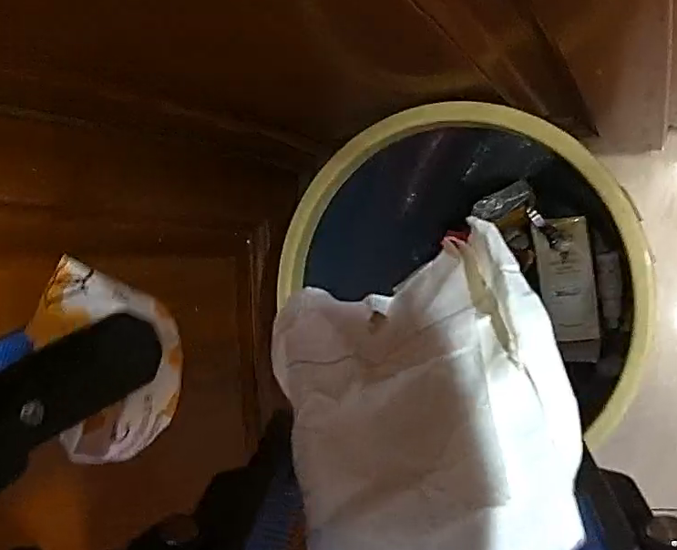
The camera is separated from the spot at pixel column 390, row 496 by 8.5 centimetres.
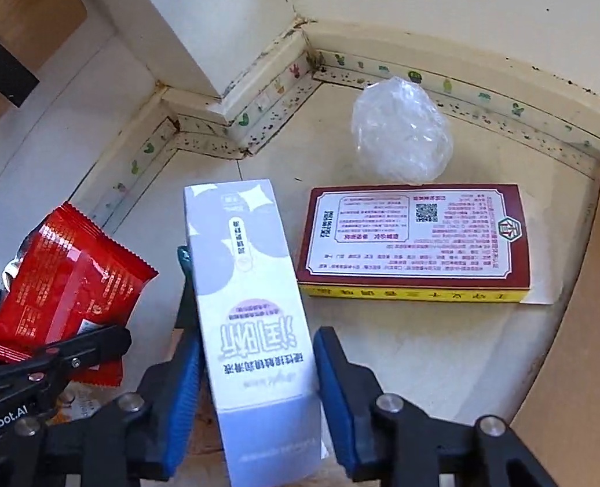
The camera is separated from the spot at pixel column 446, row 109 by 22.7 centimetres.
